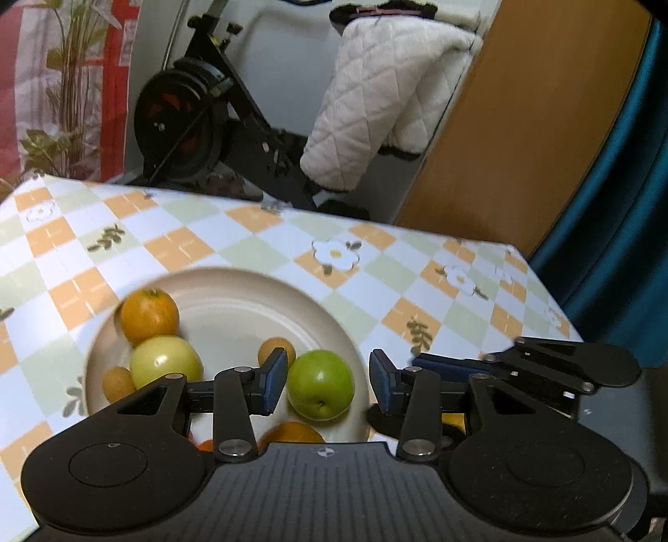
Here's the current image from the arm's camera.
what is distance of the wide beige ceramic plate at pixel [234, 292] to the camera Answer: about 25.0cm
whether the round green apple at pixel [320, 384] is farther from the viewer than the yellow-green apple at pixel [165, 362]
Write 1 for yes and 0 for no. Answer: 1
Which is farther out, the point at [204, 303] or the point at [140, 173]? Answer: the point at [140, 173]
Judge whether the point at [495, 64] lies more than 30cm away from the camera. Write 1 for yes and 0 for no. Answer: 1
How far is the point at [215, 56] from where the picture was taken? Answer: about 78.1cm
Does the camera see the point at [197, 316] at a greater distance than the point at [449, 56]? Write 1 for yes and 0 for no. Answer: 0
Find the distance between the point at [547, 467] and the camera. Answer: about 4.2cm
